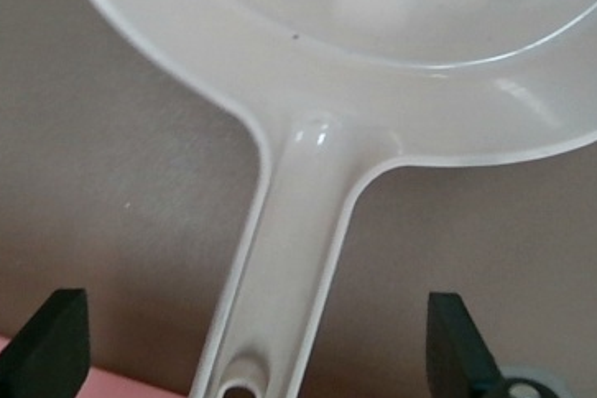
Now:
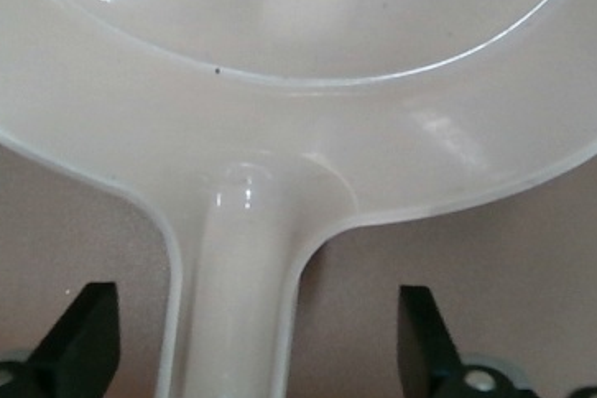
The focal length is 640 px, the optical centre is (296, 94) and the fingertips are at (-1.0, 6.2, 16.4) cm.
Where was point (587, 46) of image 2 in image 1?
out of view
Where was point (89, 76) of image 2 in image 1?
[200, 22]
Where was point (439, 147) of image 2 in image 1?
[472, 119]
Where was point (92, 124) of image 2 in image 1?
[206, 58]
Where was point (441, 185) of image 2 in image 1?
[473, 144]
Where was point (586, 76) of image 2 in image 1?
out of view
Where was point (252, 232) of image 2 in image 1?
[321, 160]
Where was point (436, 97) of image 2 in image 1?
[471, 85]
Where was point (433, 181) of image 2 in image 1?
[467, 141]
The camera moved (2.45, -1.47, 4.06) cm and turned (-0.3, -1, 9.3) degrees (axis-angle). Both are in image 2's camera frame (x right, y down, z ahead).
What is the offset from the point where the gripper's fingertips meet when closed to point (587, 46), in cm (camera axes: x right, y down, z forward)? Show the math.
Same point in image 1: out of view, so can't triangulate
Depth: about 16.1 cm
Right of the camera = (x - centre x) * depth / focal length = (587 - 296) * 16.1 / 640 = 7.3 cm
Down from the camera = (y - centre y) * depth / focal length = (46 - 94) * 16.1 / 640 = -1.2 cm
Offset = (right, down, depth) - fingertips = (7.3, -1.2, 16.1) - (-1.0, 6.2, 16.4) = (8.3, -7.4, -0.3) cm
If I closed now, would that point be between the fingertips? no
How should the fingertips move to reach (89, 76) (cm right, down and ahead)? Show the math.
Same point in image 1: (200, 22)
Lens distortion: small
Without the rotation = (200, 22) rotated by (0.3, 1, -9.3) degrees = (201, 34)
Shift in x = 201 - 89 = 112 px
Pixels from centre = 201 - 296 = -95 px
Depth = (focal length * move right - pixels from centre * move ahead) / shift = (640 * 2.45 - (-95) * 4.06) / 112 = (1568 - (-385.7)) / 112 = 1953.7 / 112 = 17.4 cm
Right of the camera = (x - centre x) * depth / focal length = (89 - 296) * 17.4 / 640 = -5.6 cm
Down from the camera = (y - centre y) * depth / focal length = (76 - 94) * 17.4 / 640 = -0.5 cm
Offset = (right, down, depth) - fingertips = (-5.6, -0.5, 17.4) - (-1.0, 6.2, 16.4) = (-4.6, -6.7, 1.0) cm
If I closed now, would that point be between the fingertips? no
